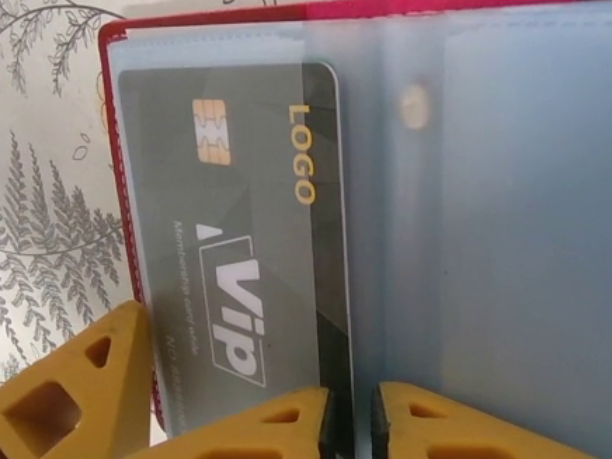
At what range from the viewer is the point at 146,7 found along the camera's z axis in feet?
0.396

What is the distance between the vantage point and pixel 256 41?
8.6cm

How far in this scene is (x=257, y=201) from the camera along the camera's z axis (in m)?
0.093

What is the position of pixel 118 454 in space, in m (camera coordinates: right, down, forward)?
(-0.034, 0.041, 0.106)

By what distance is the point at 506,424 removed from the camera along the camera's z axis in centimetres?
7.3

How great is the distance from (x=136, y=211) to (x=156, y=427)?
73mm

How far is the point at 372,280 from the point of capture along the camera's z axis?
8.7cm

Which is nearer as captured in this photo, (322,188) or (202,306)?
(322,188)

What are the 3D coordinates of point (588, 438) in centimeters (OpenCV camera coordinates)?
(3.9, 2.9, 7.4)

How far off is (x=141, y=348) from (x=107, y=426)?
0.065ft

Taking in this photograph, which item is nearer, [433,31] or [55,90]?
[433,31]

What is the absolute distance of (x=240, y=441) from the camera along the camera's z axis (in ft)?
0.240

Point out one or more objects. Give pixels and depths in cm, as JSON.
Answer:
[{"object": "dark grey credit card", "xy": [239, 240], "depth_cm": 9.9}, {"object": "red card holder", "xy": [574, 198], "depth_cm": 6.6}]

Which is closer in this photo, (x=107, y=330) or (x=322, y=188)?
(x=322, y=188)

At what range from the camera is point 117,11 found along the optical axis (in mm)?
128

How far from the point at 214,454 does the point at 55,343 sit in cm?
15.2

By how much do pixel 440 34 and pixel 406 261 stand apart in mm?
33

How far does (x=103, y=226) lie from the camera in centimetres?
15.8
